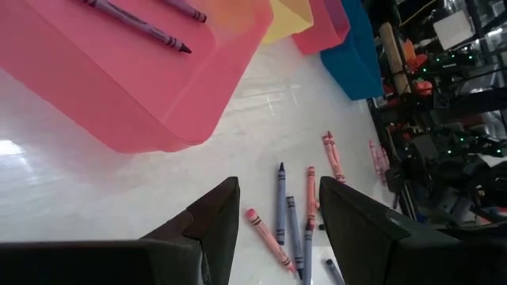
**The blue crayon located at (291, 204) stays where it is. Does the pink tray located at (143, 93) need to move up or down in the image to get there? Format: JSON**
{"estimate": "down"}

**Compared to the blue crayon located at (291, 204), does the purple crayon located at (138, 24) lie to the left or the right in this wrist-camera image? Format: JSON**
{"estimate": "left"}

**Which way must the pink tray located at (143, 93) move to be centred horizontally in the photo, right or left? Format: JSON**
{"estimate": "right"}

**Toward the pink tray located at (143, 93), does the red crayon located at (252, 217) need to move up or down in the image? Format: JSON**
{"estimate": "up"}

